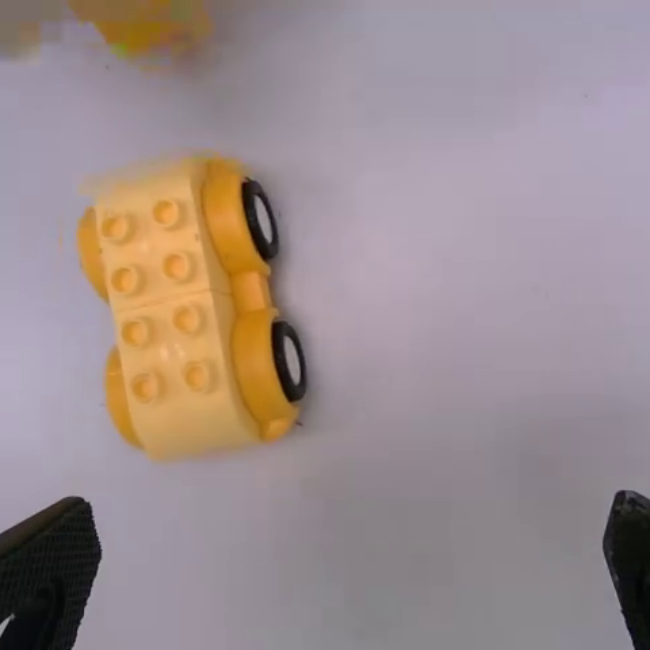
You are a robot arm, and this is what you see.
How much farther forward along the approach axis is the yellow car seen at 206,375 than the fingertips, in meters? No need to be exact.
0.06
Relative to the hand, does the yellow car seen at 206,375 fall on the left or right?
left
